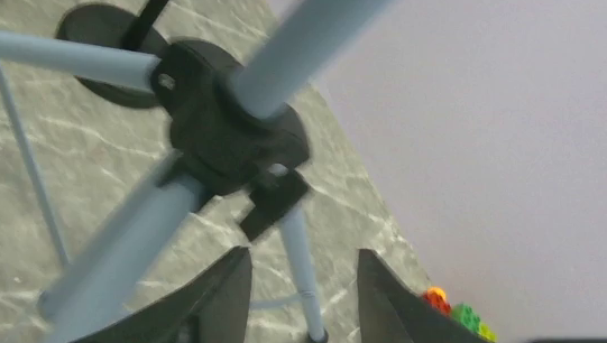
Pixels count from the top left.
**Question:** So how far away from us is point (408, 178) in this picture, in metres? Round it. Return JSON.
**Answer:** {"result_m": 0.65}

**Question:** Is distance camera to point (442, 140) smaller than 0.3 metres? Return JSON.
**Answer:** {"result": false}

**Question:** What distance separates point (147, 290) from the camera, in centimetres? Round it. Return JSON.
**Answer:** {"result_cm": 37}

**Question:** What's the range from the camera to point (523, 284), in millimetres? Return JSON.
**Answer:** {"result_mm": 569}

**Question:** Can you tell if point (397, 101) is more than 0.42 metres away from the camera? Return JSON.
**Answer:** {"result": true}

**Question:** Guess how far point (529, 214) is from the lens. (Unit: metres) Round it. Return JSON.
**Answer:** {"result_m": 0.56}

